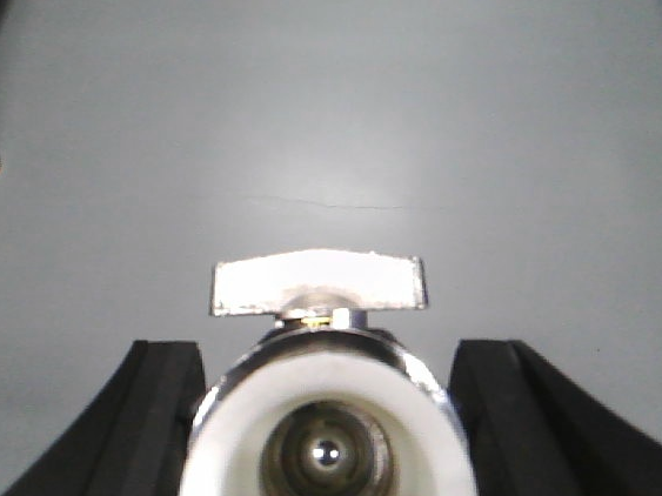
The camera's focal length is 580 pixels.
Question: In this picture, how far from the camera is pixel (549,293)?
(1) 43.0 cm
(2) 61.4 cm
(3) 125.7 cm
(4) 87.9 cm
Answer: 3

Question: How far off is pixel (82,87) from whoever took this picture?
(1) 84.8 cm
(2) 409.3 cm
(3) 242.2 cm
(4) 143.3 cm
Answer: 4

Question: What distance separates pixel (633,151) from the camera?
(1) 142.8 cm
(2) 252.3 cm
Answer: 1

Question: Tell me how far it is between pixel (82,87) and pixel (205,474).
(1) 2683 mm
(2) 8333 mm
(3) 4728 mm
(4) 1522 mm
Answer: 4

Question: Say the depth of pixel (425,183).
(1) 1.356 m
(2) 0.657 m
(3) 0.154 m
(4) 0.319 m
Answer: 1

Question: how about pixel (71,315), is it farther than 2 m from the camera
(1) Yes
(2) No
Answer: 2

